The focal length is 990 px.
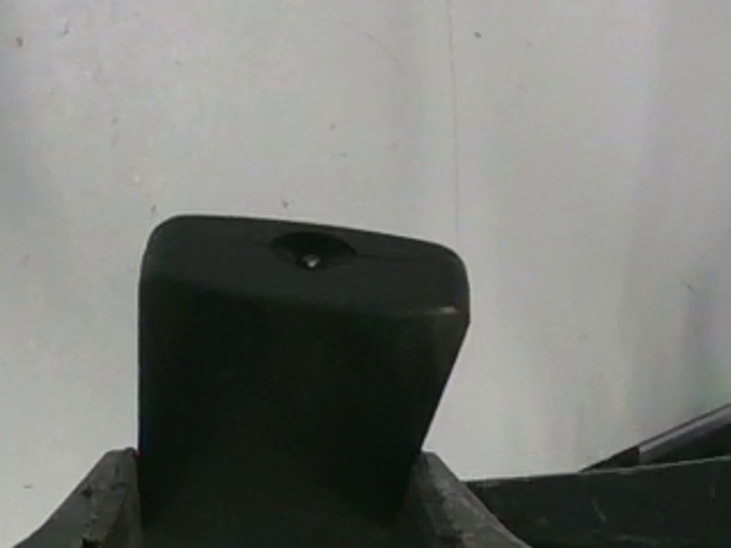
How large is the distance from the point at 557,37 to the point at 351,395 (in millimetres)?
304

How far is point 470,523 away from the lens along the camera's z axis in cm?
10.7

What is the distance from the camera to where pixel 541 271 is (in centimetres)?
43.3

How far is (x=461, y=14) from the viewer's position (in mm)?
370

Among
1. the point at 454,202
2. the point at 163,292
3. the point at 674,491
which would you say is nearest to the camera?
the point at 163,292

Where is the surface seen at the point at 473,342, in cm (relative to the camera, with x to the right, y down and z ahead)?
(4.5, 3.0, 42.1)

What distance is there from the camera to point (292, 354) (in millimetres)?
122

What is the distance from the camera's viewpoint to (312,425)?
0.128 metres

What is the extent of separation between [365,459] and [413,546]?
1.8 cm

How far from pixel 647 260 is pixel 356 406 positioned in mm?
371

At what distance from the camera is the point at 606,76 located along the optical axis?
0.421 m

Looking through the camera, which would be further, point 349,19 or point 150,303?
point 349,19

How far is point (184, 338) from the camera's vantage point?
0.400ft

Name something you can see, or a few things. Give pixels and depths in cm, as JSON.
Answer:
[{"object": "remote control", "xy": [299, 335], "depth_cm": 12.0}]

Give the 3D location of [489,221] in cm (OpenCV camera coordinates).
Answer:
(4.9, -2.1, 40.7)

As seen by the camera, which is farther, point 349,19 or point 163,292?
point 349,19

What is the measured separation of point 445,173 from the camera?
0.387 metres

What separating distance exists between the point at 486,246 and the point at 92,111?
0.580ft
